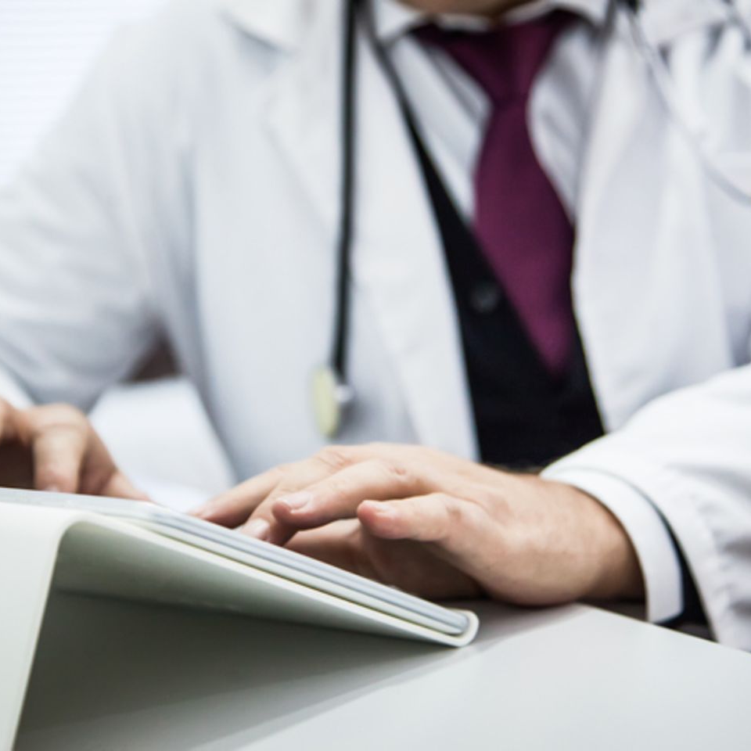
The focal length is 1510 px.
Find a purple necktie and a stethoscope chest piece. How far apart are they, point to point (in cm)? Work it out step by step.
Purple necktie: at (519, 181), depth ≈ 99.0 cm
Stethoscope chest piece: at (329, 400), depth ≈ 96.1 cm
Difference in the image plane ≈ 18.9 cm
Depth difference = 99.0 - 96.1 = 2.9 cm
Distance = √(difference in the image plane² + depth difference²) = √(18.9² + 2.9²) = 19.1 cm
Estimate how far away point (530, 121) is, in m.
0.998
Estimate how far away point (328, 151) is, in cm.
101.5
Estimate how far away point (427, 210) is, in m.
0.992
